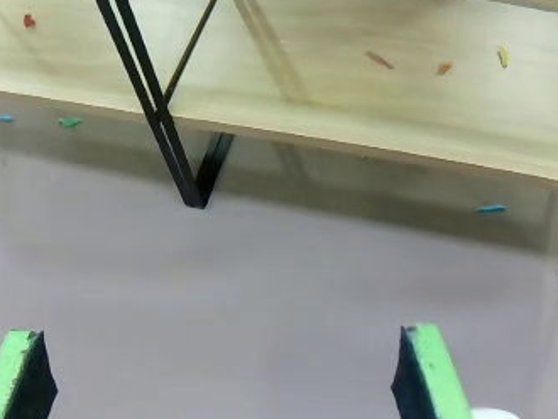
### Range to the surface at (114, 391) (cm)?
56.6

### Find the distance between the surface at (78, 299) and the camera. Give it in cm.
61.8

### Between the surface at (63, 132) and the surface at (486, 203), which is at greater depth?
surface at (63, 132)

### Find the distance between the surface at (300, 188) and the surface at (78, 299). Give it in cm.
26.6

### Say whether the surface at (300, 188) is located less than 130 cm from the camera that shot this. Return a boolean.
True

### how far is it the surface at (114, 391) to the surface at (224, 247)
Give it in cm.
18.6

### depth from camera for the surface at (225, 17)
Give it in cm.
57.4

